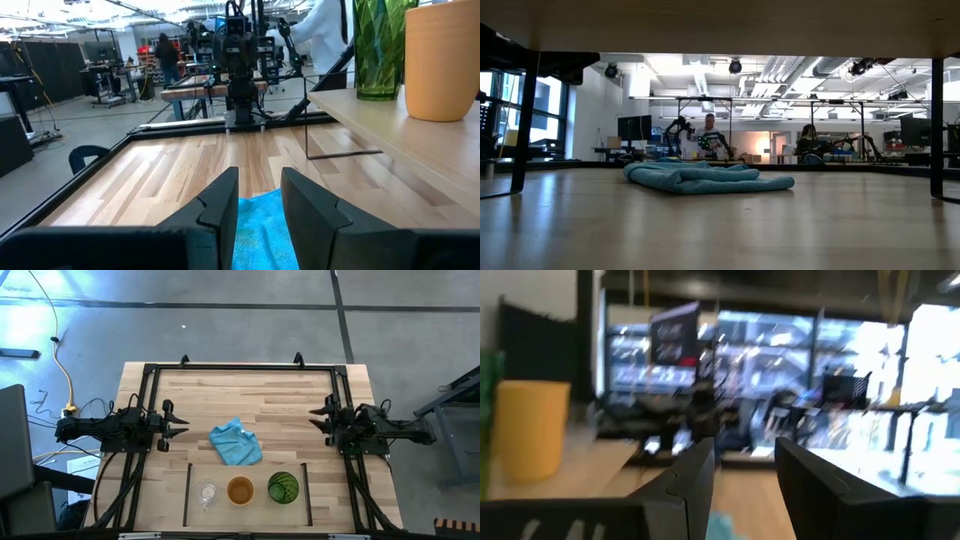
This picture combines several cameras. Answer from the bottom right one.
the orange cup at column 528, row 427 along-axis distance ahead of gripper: 16.9 cm
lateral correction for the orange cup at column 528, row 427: left
